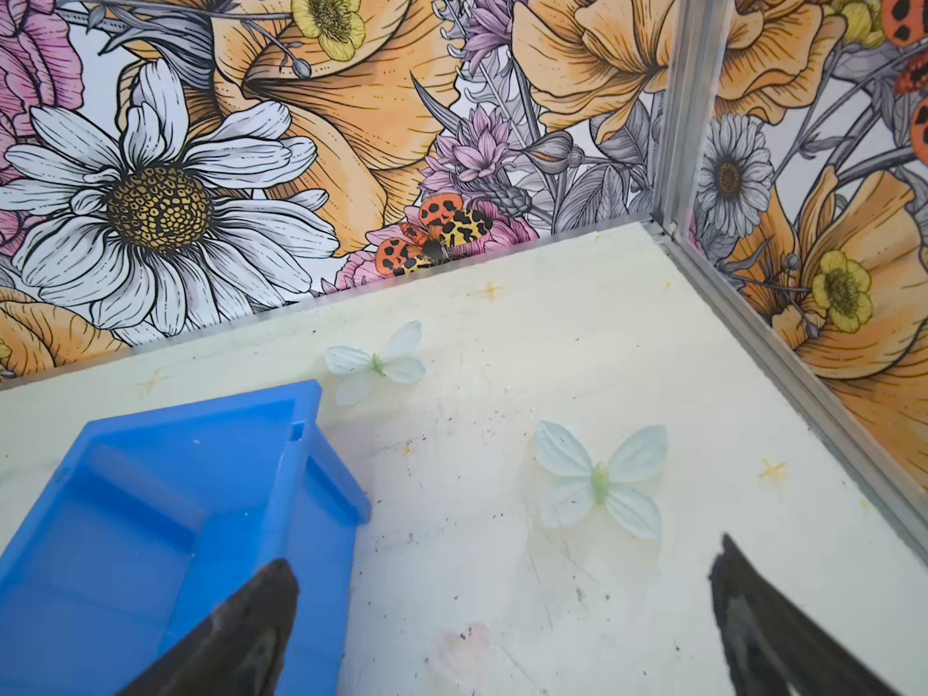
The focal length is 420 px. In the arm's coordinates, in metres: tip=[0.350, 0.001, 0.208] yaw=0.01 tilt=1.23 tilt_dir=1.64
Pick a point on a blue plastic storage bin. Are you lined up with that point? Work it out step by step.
Blue plastic storage bin: pixel (127, 530)
Going straight down, the gripper lands at: (551, 689)
Offset right in the picture ≈ -0.263 m
Offset up in the picture ≈ 0.075 m
Picture right, in the arm's axes = (cos(yaw), sin(yaw)) = (cos(0.01), sin(0.01)) = (1.000, 0.010)
Picture up, in the arm's axes = (-sin(yaw), cos(yaw)) = (-0.010, 1.000)
Move = offset right × picture right + offset up × picture up = -0.263 × (1.000, 0.010) + 0.075 × (-0.010, 1.000) = (-0.264, 0.072) m
Target = tip + move = (0.350, 0.001) + (-0.264, 0.072) = (0.086, 0.073) m
Length of the move = √((-0.264)² + 0.072²) = 0.274 m
Lined up (within 0.02 m)? 0.274 ≥ 0.02, so no
